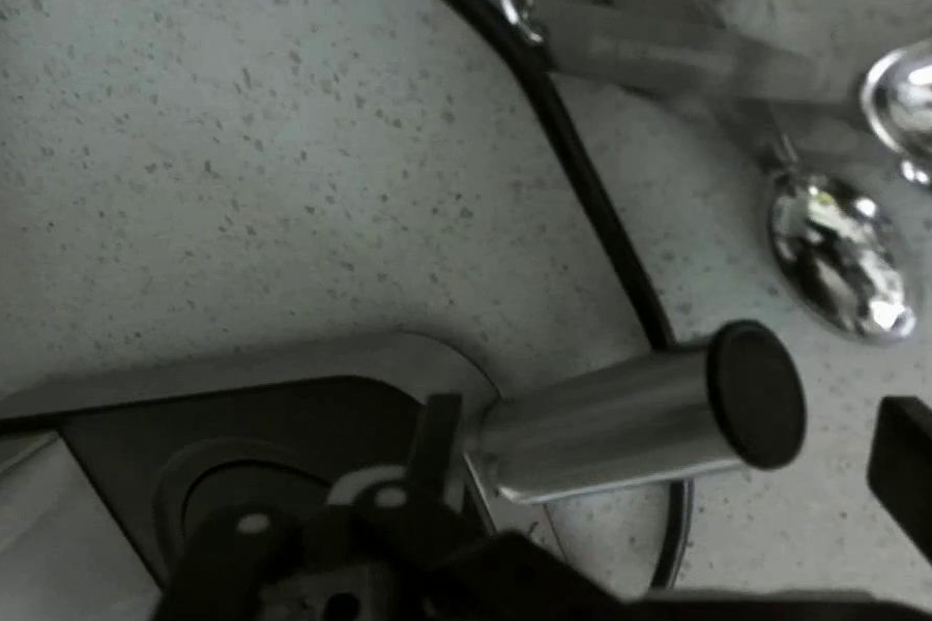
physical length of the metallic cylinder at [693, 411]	84 millimeters
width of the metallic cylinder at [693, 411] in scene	28 millimeters
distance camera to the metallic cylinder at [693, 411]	160 millimeters
